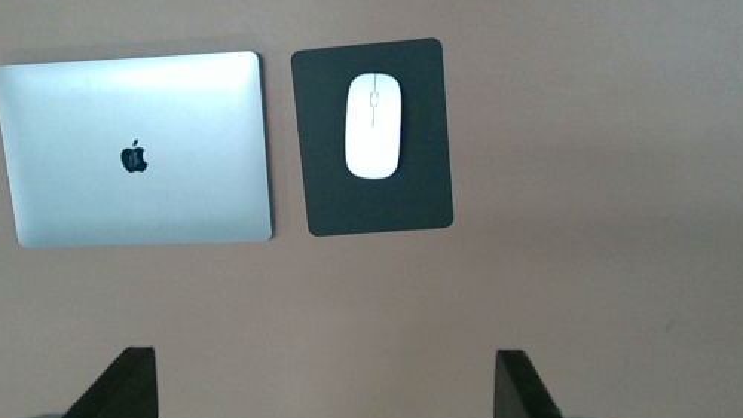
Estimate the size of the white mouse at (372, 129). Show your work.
Real size ≈ 11.3 cm
Opposite edges: (372, 73), (372, 177)
Size in pixels = 177 - 73 = 104 px
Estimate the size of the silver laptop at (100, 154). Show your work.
Real size ≈ 30.5 cm
Opposite edges: (7, 160), (265, 145)
Size in pixels = √((265 - 7)² + (160 - 145)²) = 258 px
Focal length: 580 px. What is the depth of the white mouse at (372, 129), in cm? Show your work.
Distance from the camera = focal length × real size / size in pixels = 580 × 11.3 / 104 = 63.0 cm
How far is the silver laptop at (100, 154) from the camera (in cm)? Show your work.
Distance from the camera = focal length × real size / size in pixels = 580 × 30.5 / 258 = 68.6 cm
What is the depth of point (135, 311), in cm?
68.6
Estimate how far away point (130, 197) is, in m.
0.66
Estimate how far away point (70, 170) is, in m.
0.66
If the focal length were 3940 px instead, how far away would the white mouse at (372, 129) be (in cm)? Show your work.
Distance from the camera = focal length × real size / size in pixels = 3940 × 11.3 / 104 = 428.1 cm
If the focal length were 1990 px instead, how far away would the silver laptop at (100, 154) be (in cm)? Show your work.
Distance from the camera = focal length × real size / size in pixels = 1990 × 30.5 / 258 = 235.3 cm
